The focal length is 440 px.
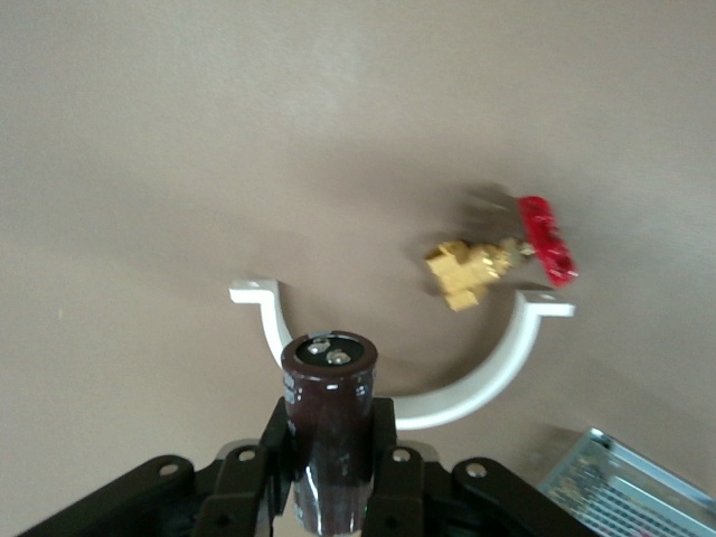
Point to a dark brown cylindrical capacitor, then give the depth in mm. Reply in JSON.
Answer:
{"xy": [327, 382], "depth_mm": 124}

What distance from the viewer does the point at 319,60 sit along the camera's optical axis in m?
0.236

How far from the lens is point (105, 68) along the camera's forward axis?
245 mm

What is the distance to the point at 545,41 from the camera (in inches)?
8.86

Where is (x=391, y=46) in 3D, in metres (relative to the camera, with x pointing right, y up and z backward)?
(0.016, 0.122, -0.231)

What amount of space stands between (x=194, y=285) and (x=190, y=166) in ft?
0.250

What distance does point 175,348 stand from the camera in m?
0.297

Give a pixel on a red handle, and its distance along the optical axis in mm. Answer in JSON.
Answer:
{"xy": [545, 238], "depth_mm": 213}

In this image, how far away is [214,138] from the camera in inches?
9.92

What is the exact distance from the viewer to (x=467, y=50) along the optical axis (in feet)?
0.751

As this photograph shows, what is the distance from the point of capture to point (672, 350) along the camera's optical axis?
272mm

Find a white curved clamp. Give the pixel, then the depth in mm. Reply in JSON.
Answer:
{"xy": [470, 392], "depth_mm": 271}

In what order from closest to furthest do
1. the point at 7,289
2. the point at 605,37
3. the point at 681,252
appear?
the point at 605,37, the point at 681,252, the point at 7,289

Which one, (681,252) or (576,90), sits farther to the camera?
(681,252)

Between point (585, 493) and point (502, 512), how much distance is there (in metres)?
0.228

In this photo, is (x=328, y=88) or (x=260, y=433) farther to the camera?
(x=260, y=433)

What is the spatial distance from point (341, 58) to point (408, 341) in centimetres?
17.3

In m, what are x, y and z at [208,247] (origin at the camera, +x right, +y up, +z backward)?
(-0.096, 0.016, -0.273)

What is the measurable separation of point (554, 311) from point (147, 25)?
27.6 cm

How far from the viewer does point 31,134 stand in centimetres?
25.9
